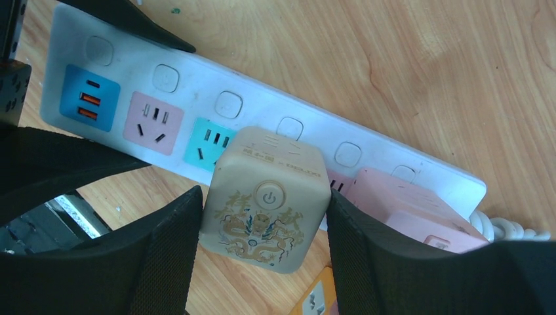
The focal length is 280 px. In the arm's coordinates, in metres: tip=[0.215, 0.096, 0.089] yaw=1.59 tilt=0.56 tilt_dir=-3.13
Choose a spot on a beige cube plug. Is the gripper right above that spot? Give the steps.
Beige cube plug: pixel (269, 190)
Spot straight below the gripper: (264, 192)
Offset right in the picture ≈ 0.002 m
Offset up in the picture ≈ 0.012 m
Picture right, in the arm's axes = (cos(yaw), sin(yaw)) = (cos(1.59), sin(1.59)) = (-0.019, 1.000)
Picture up, in the arm's axes = (-sin(yaw), cos(yaw)) = (-1.000, -0.019)
Move = offset right × picture right + offset up × picture up = 0.002 × (-0.019, 1.000) + 0.012 × (-1.000, -0.019) = (-0.012, 0.002) m
New position = tip + move = (0.215, 0.096) + (-0.012, 0.002) = (0.203, 0.098) m
Distance to move = √((-0.012)² + 0.002²) = 0.012 m
Lined up (within 0.02 m)? 0.012 < 0.02, so yes
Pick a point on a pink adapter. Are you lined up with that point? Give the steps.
Pink adapter: pixel (398, 203)
Spot straight below the gripper: (264, 192)
Offset right in the picture ≈ 0.067 m
Offset up in the picture ≈ -0.001 m
Picture right, in the arm's axes = (cos(yaw), sin(yaw)) = (cos(1.59), sin(1.59)) = (-0.019, 1.000)
Picture up, in the arm's axes = (-sin(yaw), cos(yaw)) = (-1.000, -0.019)
Move = offset right × picture right + offset up × picture up = 0.067 × (-0.019, 1.000) + (-0.001) × (-1.000, -0.019) = (0.000, 0.067) m
New position = tip + move = (0.215, 0.096) + (0.000, 0.067) = (0.215, 0.163) m
Distance to move = √(0.000² + 0.067²) = 0.067 m
Lined up (within 0.02 m)? 0.067 ≥ 0.02, so no
